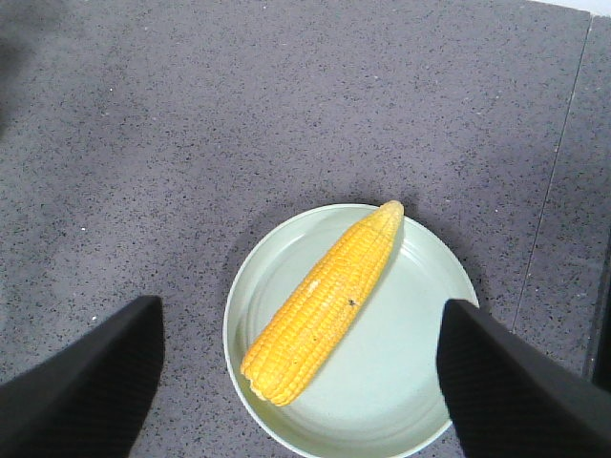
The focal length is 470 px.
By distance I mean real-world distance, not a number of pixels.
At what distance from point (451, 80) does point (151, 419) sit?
405 mm

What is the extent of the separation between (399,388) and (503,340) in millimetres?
283

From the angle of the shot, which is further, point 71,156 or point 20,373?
point 71,156

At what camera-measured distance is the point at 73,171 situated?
47.3 centimetres

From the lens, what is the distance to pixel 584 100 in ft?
1.46

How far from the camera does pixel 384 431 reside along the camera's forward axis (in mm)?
339

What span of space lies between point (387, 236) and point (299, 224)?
0.258 feet

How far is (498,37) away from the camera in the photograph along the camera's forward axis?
0.48 meters

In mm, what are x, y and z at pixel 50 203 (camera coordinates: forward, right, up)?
(461, -247, 10)

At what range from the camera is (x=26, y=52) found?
54.7 centimetres

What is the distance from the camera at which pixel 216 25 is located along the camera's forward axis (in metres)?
0.53

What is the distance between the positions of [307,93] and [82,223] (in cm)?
25.1

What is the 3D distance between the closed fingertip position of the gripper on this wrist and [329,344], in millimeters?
236

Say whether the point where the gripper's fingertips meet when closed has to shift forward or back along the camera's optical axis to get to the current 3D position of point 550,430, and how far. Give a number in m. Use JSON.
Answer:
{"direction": "back", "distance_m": 0.049}

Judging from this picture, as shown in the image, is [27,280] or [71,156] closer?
[27,280]

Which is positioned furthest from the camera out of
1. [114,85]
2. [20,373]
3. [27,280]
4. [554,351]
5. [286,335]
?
[114,85]

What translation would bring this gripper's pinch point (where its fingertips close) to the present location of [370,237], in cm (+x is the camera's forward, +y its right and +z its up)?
(24.1, 4.9, 1.2)

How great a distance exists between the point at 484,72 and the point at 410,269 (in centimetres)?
22.1

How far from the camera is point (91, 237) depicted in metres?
0.44

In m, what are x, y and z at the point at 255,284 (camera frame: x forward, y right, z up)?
(0.395, -0.042, -0.059)

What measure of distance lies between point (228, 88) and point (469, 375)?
0.44 meters

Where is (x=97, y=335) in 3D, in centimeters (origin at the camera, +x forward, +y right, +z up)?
(9.4, -4.1, -2.4)

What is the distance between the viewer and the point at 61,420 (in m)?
0.07

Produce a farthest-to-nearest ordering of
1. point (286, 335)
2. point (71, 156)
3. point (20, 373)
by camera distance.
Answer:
point (71, 156) > point (20, 373) > point (286, 335)

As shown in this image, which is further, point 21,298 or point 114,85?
point 114,85

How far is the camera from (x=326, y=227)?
1.337 feet

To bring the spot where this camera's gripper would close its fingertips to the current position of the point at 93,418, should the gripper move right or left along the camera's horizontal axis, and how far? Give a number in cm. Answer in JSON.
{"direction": "left", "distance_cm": 3.6}
